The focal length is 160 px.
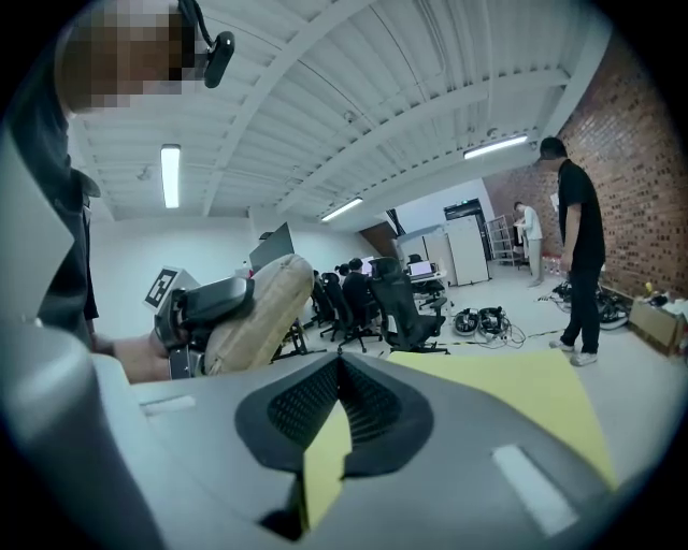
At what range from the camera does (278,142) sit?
1.695m

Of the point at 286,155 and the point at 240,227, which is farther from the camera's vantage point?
the point at 240,227

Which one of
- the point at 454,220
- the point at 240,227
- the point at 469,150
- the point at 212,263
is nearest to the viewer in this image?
the point at 469,150

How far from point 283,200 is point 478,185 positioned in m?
6.057

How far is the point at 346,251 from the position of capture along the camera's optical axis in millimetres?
5003

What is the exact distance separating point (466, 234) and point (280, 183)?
4536 millimetres

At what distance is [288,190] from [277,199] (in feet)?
1.233

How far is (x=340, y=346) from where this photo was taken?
2247 millimetres

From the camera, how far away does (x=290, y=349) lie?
94.05 inches

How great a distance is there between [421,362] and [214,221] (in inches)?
145.58

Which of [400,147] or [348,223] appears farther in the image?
[348,223]

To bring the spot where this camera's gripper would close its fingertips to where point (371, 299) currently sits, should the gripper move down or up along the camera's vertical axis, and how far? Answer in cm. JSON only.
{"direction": "down", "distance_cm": 29.9}

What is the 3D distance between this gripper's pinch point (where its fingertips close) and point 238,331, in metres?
0.083

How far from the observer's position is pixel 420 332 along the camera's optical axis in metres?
1.196

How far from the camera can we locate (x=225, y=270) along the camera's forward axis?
2.608m

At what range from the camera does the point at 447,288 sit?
6.876ft

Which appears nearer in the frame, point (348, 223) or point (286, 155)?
point (286, 155)

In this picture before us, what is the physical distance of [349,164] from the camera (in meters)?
2.567

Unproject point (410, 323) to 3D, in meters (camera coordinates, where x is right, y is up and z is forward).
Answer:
(0.573, -0.425, 1.289)

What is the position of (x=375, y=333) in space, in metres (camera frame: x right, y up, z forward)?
(0.518, -0.939, 2.439)

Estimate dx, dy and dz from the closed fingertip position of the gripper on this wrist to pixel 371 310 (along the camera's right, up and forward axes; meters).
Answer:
(0.396, -0.451, 2.049)

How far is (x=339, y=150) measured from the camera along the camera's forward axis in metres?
2.149

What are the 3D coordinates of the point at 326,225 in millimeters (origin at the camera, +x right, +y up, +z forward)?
(-491, 1456, 4662)

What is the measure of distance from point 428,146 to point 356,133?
141.3cm

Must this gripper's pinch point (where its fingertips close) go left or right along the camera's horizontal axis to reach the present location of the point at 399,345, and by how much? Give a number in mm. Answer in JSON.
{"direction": "right", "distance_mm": 509}

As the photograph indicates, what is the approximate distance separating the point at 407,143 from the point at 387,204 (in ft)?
5.978

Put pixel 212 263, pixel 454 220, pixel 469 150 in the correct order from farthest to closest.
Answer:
1. pixel 454 220
2. pixel 212 263
3. pixel 469 150
